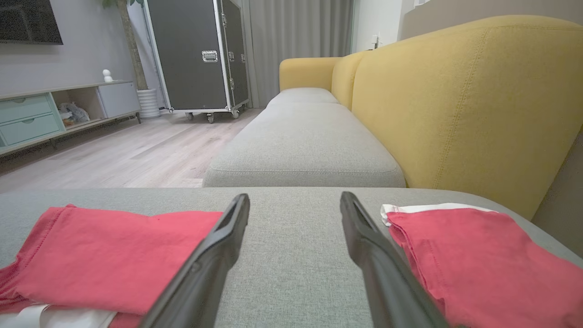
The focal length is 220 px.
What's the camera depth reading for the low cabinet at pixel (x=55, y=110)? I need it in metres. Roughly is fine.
1.7 meters.
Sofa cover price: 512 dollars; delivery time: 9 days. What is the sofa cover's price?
512 dollars
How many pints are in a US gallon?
8 pints
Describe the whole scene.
A sofa with grey seats and a yellow back runs along the right side of a room, with folded red fabric items on the nearest seat. Two dark gripper fingers reach in from the bottom. Behind are a tall black wheeled case, a grey curtain, a potted plant and a low cabinet on a pale wood floor.
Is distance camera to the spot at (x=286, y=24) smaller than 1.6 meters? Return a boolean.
False
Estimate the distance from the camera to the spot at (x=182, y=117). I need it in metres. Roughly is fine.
3.0 meters.
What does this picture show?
A gripper's two fingers are over a grey sofa seat with folded red fabric on either side.
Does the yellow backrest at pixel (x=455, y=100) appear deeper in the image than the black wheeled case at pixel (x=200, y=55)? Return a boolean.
False
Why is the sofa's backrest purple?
It isn't purple; it's yellow.
